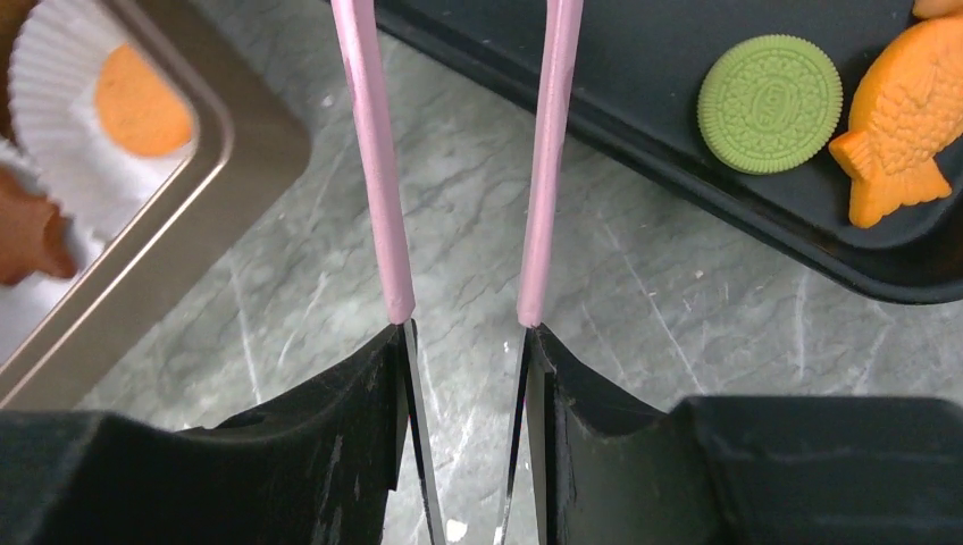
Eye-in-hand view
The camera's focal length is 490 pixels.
Someone behind the camera is looking at the orange fish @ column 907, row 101. Which way should they turn their head to see the orange round @ column 142, row 112, left or right?
left
Would it be wrong to deny that the orange round @ column 142, row 112 is to the right of the orange fish, from the camera's perspective?
no
Does a leftward nudge carry the black tray @ column 653, row 44 toward the centre or away from the centre of the image?
toward the centre
Suppose the green round @ column 770, row 93 moved straight down the image without any sideways drift. Would it end up in the right half of the frame?
yes
